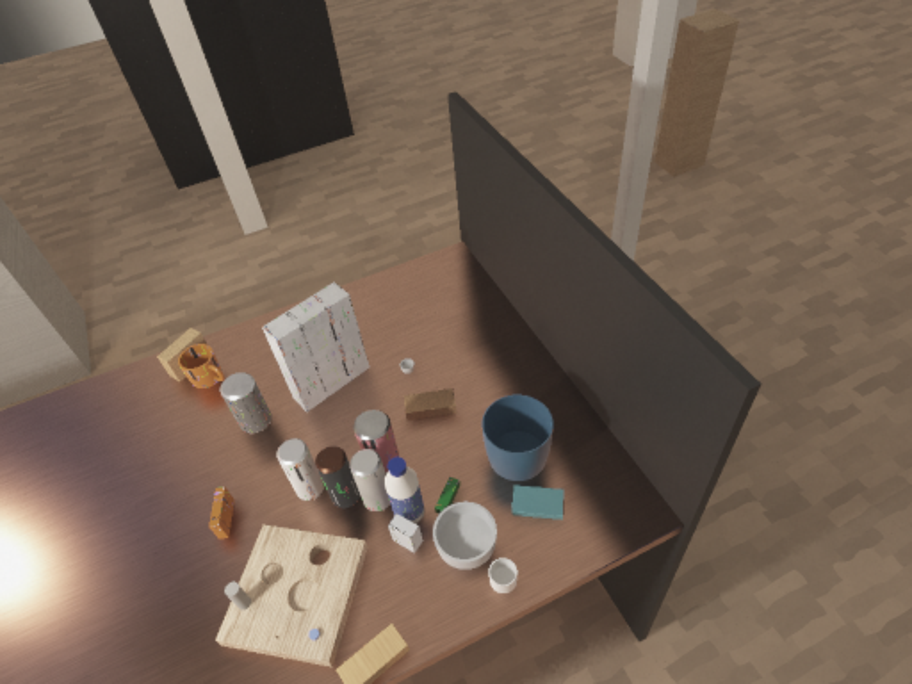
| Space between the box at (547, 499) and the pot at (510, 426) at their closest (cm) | 1.4 |
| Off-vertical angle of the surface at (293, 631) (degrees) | 90 |
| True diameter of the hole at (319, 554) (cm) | 3.7 |
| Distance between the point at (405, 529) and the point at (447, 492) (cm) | 11.7 |
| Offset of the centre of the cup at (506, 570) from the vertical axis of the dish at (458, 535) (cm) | 9.3 |
